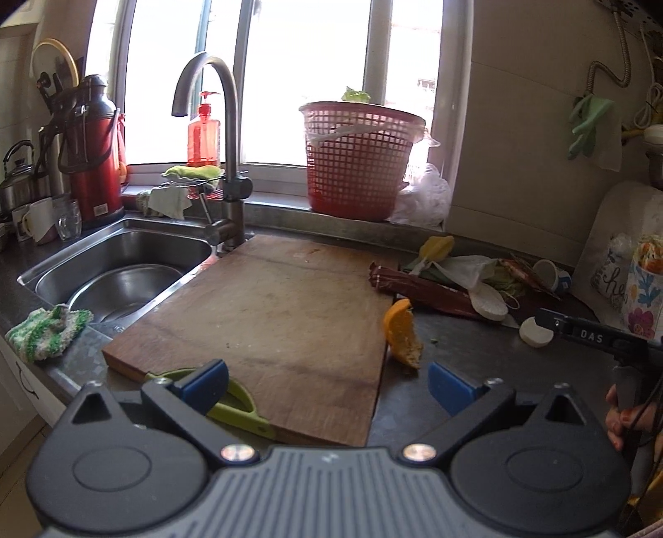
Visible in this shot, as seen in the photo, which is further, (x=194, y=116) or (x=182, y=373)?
(x=194, y=116)

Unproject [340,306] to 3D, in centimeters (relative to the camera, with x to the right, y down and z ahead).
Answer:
(1.1, 2.1, 37.0)

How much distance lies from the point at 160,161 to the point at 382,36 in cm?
75.8

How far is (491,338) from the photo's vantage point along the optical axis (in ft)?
1.188

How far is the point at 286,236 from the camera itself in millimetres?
598

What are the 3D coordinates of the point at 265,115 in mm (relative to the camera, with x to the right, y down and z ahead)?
(-166, -444, 691)

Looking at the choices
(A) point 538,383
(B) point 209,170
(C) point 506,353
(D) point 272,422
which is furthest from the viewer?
(B) point 209,170

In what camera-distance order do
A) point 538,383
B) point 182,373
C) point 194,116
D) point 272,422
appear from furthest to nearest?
point 194,116 → point 538,383 → point 182,373 → point 272,422

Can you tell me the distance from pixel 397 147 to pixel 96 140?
69.0cm

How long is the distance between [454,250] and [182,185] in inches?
20.66

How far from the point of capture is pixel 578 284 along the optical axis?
0.478 metres

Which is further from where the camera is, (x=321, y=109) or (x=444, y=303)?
(x=321, y=109)

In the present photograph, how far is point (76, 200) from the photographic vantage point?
1.720 ft

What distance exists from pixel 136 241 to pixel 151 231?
0.048m

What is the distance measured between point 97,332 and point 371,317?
0.339 metres

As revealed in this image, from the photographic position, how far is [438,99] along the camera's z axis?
1.780ft

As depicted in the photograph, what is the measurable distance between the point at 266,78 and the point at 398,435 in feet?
2.638

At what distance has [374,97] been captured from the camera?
61.8cm

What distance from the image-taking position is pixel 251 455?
0.060 m

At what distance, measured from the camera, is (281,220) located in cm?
62.8

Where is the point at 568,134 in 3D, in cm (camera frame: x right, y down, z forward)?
(44.3, -28.9, 39.4)

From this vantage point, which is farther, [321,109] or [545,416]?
[321,109]

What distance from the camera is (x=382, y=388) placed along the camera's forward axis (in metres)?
0.282
